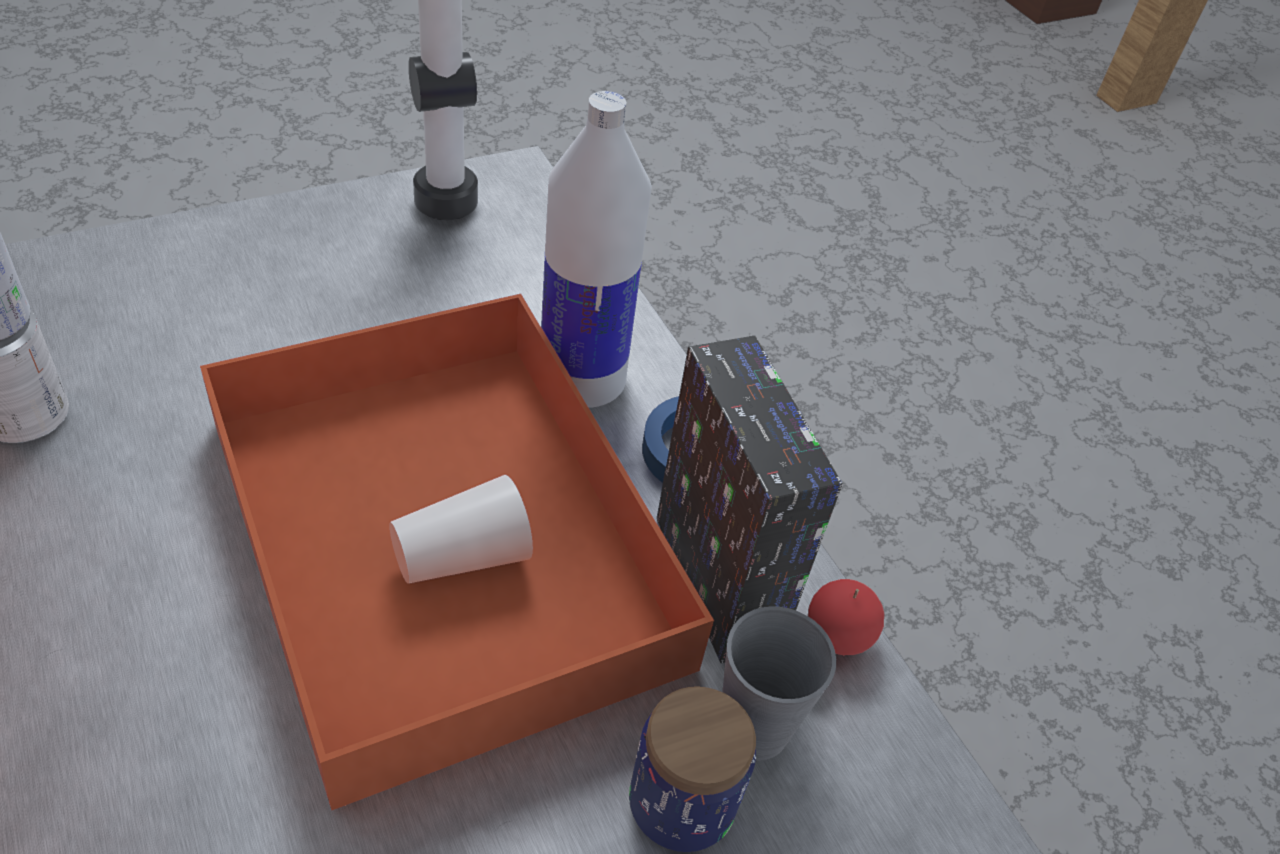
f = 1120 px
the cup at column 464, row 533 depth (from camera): 89.5 cm
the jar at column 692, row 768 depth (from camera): 73.5 cm
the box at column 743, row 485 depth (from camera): 79.5 cm
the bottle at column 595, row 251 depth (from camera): 95.0 cm
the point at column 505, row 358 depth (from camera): 112.3 cm
